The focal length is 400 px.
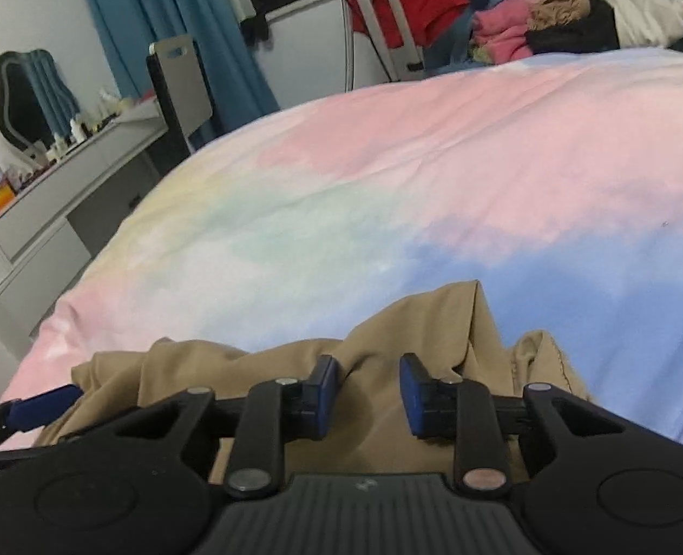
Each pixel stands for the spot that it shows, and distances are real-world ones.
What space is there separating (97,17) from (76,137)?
72.0cm

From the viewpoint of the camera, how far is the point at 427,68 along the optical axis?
1148mm

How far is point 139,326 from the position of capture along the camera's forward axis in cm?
30.7

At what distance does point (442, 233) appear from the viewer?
25.7 centimetres

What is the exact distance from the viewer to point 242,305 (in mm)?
280

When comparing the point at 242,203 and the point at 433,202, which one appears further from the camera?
the point at 242,203

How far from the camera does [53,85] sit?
1254 mm

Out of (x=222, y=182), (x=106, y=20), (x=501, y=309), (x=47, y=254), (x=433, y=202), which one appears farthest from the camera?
(x=106, y=20)

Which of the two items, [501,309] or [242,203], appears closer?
[501,309]

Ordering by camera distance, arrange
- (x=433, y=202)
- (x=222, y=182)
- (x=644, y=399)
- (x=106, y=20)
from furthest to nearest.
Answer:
(x=106, y=20)
(x=222, y=182)
(x=433, y=202)
(x=644, y=399)

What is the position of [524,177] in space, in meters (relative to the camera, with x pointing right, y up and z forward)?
(0.131, 0.072, 0.261)

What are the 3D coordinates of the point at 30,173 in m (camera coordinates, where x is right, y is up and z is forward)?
(-1.132, 0.359, 1.087)

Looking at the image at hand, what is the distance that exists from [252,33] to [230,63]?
0.164 m

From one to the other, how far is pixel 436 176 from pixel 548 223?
10.4 centimetres

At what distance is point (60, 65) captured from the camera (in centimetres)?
130.3

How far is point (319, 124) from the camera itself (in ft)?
1.534

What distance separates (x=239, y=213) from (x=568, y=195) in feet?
0.972

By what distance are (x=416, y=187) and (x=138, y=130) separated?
4.772 feet

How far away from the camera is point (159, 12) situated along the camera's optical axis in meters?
1.394

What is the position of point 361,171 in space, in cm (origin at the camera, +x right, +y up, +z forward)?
(1.8, 9.9, 36.4)

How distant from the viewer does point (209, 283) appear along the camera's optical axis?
1.035 ft

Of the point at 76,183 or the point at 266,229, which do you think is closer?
the point at 266,229

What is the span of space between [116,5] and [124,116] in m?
0.738
